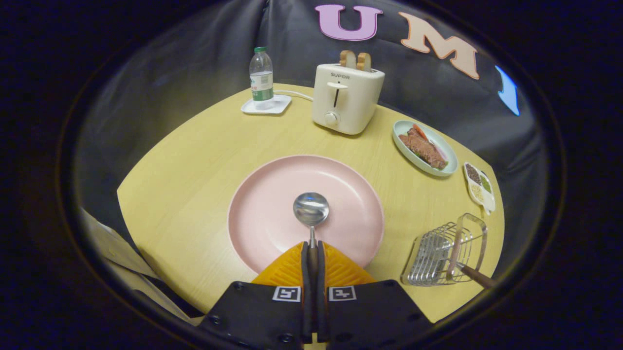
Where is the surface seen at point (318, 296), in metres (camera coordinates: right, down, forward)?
(0.002, 0.073, 0.065)

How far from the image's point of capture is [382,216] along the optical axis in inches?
7.54

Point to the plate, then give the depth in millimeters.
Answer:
(272,194), 227 millimeters

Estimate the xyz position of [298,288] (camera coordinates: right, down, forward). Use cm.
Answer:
(-0.9, 6.6, 6.7)

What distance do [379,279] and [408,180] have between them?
0.215 meters

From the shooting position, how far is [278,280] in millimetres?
80

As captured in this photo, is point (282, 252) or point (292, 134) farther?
point (292, 134)

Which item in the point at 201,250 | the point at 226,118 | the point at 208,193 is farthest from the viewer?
the point at 226,118

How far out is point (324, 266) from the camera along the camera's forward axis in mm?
98

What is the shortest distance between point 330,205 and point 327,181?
0.047 meters

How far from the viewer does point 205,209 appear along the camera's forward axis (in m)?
0.210

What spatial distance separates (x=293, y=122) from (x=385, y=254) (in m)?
0.368

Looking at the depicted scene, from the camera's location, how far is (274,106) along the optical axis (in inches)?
16.05

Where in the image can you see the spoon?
(311,209)

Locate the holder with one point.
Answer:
[445,250]

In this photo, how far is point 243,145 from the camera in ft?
0.994

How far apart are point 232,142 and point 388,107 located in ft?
1.938

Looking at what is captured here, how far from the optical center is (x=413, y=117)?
513 millimetres

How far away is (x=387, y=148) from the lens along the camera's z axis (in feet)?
1.082
